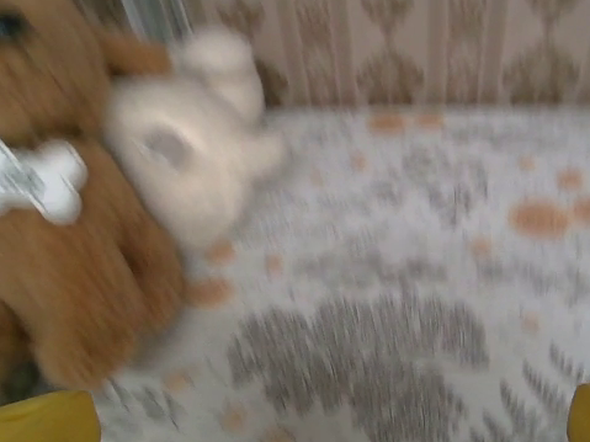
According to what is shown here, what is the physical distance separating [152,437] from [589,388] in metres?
0.240

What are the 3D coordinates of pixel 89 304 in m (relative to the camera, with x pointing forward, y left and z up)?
(0.242, 0.101, -0.041)

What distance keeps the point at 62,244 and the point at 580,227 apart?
0.324 meters

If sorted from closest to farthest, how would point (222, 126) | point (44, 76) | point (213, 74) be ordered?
point (44, 76) → point (222, 126) → point (213, 74)

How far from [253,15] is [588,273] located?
37.1cm

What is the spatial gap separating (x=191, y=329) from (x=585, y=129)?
365 mm

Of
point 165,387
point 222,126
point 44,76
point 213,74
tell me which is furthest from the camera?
point 213,74

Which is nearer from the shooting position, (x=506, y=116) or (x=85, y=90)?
(x=85, y=90)

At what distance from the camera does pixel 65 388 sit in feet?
0.759

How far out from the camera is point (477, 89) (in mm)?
462

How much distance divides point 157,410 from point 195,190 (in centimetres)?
13.8

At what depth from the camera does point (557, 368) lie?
250mm

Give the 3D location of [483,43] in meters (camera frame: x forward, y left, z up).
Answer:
(0.431, -0.173, 0.163)

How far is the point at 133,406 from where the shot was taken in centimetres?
28.1

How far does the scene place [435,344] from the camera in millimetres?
275

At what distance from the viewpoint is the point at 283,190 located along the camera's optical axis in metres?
0.412

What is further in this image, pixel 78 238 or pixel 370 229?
pixel 370 229

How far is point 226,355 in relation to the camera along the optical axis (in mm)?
296

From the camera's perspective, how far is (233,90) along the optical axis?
1.398 ft

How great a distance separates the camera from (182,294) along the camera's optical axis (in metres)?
0.341

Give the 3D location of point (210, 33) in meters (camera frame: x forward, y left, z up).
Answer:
(0.423, 0.073, 0.162)

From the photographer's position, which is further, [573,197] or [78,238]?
[573,197]

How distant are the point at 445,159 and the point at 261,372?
0.239 meters
